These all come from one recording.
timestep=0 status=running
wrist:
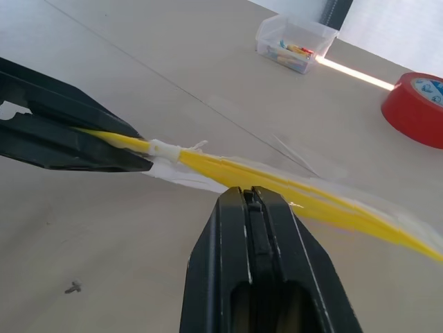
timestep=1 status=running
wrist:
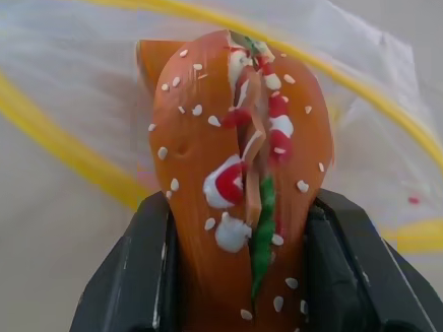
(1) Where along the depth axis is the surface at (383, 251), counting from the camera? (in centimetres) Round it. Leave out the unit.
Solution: 7
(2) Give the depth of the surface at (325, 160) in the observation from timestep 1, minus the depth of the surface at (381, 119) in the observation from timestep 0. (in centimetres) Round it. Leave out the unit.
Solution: -28
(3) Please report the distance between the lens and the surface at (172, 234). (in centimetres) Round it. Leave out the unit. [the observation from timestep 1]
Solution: 7
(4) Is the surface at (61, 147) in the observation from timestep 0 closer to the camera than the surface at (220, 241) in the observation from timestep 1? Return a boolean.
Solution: False
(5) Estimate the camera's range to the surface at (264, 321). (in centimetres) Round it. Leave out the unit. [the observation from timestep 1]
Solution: 7
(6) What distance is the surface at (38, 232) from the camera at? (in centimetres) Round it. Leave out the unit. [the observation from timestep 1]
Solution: 13
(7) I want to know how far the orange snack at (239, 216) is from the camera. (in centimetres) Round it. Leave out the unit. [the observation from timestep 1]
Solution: 7
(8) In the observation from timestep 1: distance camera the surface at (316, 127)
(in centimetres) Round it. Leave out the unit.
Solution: 8
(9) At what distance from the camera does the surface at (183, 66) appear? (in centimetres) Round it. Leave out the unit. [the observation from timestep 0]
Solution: 37
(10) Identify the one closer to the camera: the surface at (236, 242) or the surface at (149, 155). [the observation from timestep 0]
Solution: surface at (236, 242)
